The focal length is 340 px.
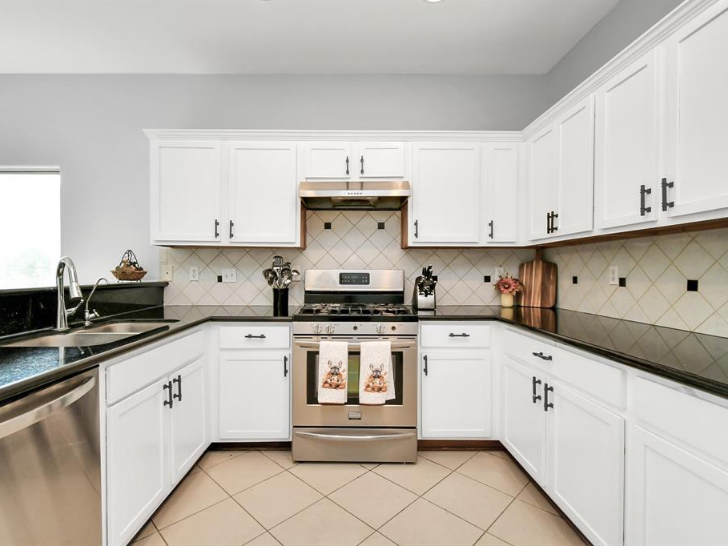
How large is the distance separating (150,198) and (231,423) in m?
1.67

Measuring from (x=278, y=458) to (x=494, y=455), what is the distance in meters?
1.42

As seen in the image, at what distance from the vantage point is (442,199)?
2562 mm

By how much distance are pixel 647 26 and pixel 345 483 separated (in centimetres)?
305

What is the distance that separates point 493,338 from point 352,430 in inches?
42.9

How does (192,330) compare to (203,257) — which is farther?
(203,257)

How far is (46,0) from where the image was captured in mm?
2041

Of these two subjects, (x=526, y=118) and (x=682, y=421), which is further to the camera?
(x=526, y=118)

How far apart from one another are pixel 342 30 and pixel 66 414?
8.44 feet

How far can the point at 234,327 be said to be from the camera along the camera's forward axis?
87.4 inches

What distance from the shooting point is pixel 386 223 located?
9.34 feet

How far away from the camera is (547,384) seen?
1.75m

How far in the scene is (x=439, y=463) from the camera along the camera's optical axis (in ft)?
7.25

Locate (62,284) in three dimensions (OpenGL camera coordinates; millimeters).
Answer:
(-1456, -56, -1591)

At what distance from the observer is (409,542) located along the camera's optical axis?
1557 mm

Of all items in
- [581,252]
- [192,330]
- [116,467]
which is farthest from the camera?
[581,252]

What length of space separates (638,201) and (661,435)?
3.10ft

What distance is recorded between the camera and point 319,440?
7.03ft

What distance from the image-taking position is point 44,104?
2.81 m

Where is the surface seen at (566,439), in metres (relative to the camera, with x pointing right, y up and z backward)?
(0.91, -0.75, -1.60)

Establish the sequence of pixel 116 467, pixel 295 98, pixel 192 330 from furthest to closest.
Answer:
pixel 295 98 → pixel 192 330 → pixel 116 467

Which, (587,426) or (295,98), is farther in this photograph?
(295,98)

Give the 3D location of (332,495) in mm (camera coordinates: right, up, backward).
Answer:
(-175, -1207, -1857)
